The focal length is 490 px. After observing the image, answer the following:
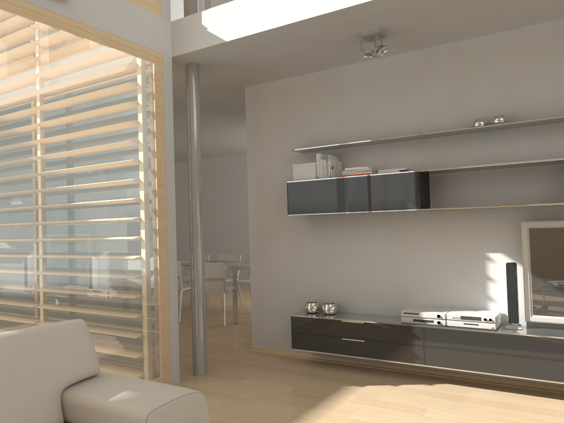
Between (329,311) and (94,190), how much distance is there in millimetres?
2205

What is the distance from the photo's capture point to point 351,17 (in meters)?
3.40

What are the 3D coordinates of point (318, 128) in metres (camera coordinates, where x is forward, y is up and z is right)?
(4.59, 0.78, 0.34)

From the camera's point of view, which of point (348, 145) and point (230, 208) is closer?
point (348, 145)

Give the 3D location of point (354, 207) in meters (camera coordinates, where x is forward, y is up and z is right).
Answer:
(4.06, 0.03, 0.61)

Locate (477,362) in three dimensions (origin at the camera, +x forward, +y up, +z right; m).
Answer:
(3.55, -1.10, 1.42)

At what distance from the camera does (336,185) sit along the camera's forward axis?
4156 mm

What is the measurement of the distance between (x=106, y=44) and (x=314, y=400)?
2970mm

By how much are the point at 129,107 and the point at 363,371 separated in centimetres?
287

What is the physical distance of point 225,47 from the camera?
3906 mm

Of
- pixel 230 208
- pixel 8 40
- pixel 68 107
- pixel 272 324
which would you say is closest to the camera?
pixel 8 40

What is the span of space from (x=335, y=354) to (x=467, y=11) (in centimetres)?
284

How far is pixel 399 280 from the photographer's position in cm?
417

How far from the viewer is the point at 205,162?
33.7 feet

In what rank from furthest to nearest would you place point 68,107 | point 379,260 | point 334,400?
point 379,260
point 334,400
point 68,107

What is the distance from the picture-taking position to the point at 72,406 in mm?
2099

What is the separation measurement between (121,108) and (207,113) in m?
2.57

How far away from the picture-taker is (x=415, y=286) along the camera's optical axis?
161 inches

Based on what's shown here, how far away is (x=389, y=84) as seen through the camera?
4227 millimetres

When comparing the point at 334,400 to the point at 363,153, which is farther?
the point at 363,153

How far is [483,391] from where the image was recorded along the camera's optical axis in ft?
11.8

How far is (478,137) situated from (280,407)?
8.30 feet
